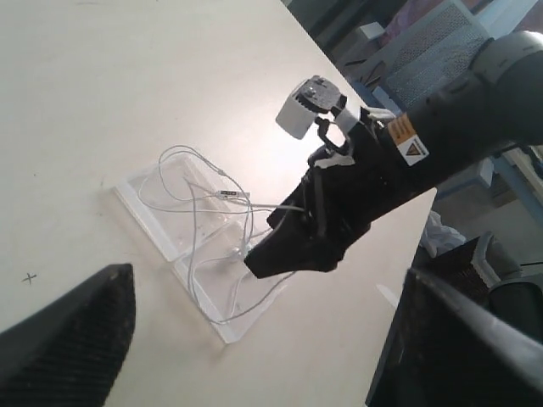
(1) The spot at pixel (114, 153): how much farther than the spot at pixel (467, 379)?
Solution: about 333 millimetres
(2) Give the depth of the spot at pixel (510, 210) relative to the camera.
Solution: about 3042 millimetres
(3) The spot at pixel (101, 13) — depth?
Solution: about 512 millimetres
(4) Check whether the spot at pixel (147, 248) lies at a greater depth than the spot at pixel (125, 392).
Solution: yes
